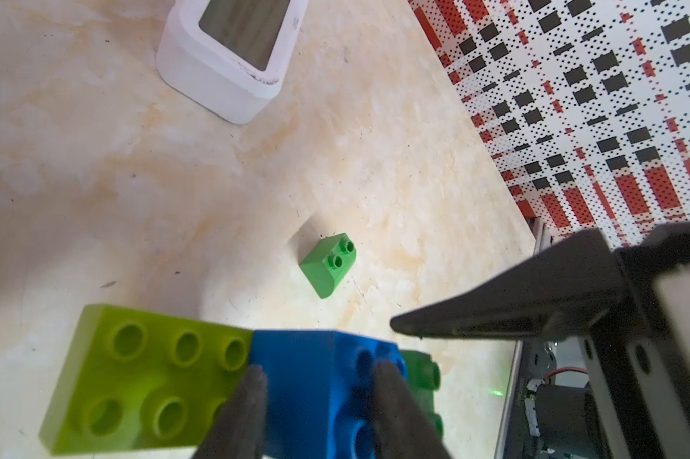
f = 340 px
- In the direction the gripper is pointing, how far off is the white clock? A rough figure will do.
- 7 inches
- fingers -> the green brick seen at (152, 372): lateral, vertical, depth? A rough figure will do.
- left by 2 inches, then up by 0 inches, then back by 0 inches
- In gripper terms, how much left/right and up/down until the tool tip points at the white clock? A rough figure will do.
- left by 2 inches, then up by 3 inches
- Depth estimate for the blue brick seen at (317, 364), please. A rough figure will do.
- 4 inches
